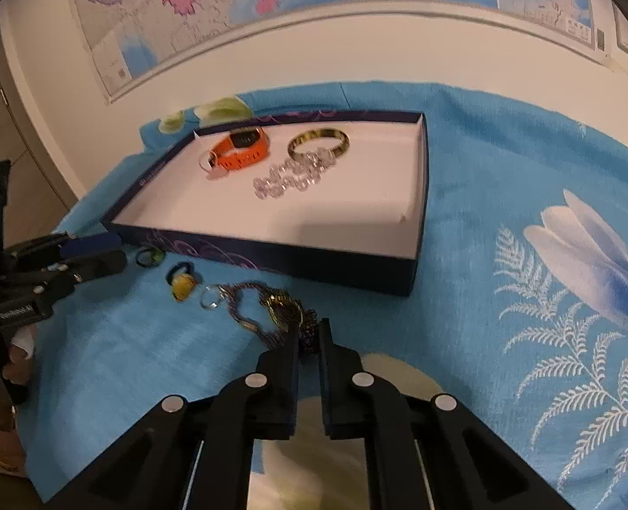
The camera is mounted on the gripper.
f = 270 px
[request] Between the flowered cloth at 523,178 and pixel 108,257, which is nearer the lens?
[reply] pixel 108,257
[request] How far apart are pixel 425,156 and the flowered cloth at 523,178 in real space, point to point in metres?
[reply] 0.104
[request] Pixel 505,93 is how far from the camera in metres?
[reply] 0.211
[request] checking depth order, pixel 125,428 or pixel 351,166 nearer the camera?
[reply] pixel 125,428
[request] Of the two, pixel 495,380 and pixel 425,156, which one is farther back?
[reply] pixel 425,156
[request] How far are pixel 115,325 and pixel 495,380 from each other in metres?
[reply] 0.251
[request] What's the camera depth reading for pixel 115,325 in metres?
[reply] 0.163
